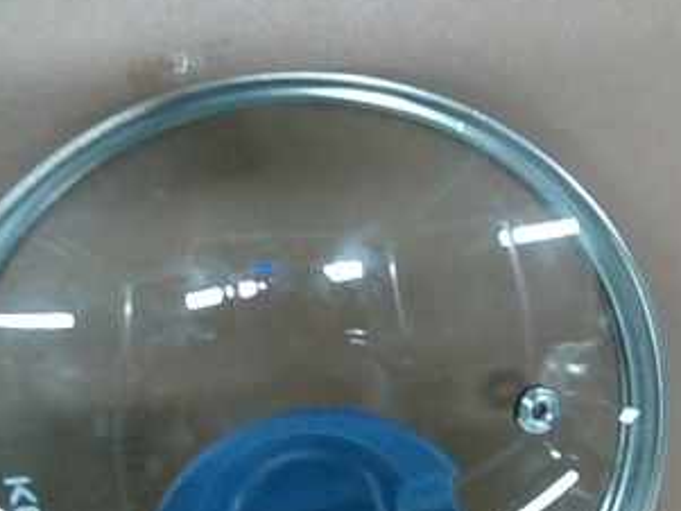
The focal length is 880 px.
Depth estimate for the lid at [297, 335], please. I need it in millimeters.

about 202mm

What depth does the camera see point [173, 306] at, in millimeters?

about 198mm

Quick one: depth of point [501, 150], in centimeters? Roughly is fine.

about 20cm

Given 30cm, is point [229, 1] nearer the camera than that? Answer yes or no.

yes

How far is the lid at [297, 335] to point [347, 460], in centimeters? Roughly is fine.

about 5cm

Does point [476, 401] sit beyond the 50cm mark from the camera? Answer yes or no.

no

